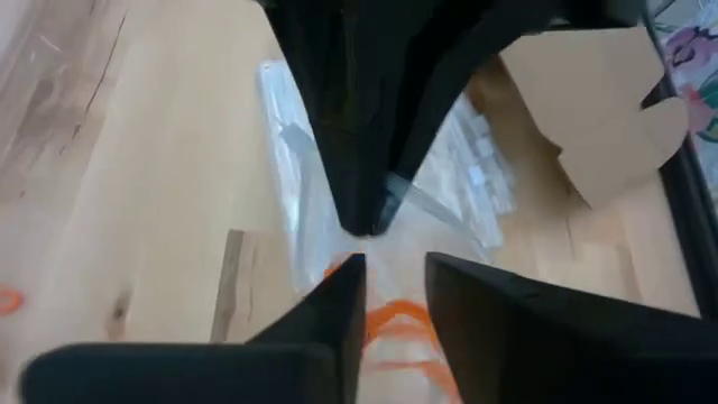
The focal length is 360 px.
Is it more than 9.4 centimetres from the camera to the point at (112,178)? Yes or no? yes
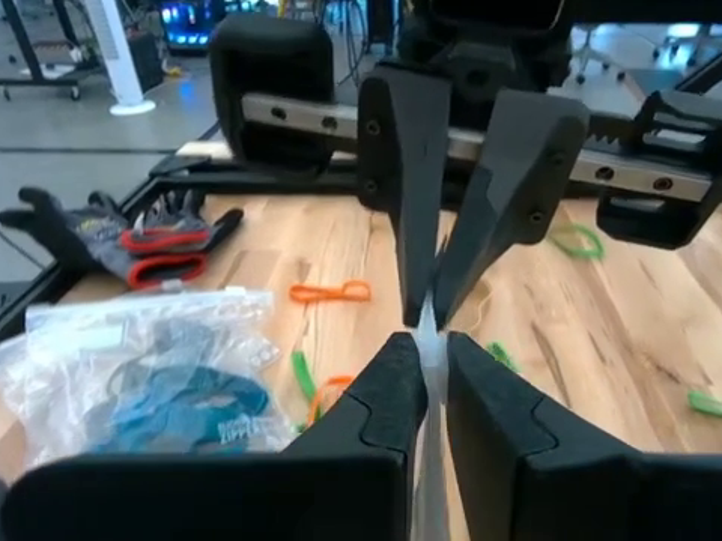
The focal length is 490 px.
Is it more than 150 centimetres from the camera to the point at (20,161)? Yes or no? yes
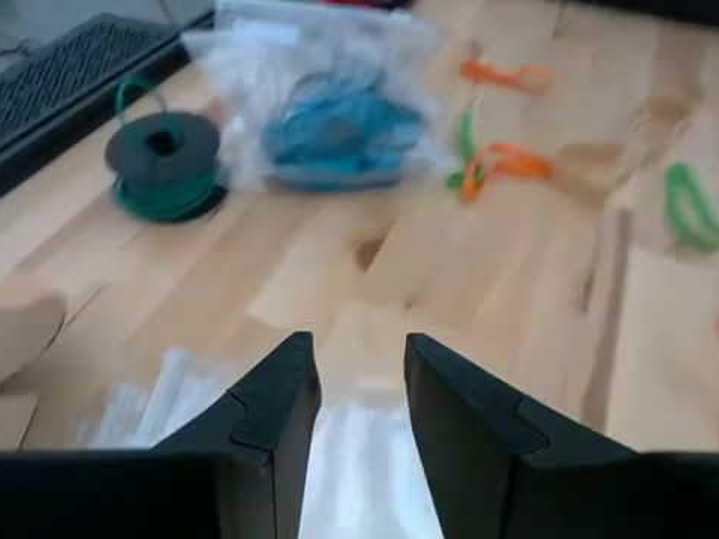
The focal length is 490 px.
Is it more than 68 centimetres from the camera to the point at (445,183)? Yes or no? no
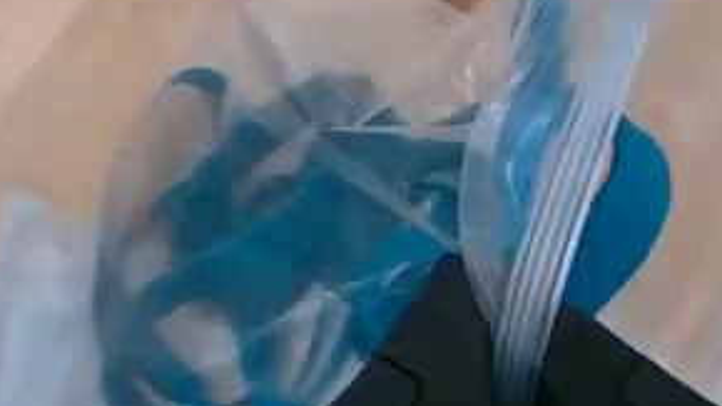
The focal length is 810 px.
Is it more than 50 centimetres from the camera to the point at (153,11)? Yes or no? no
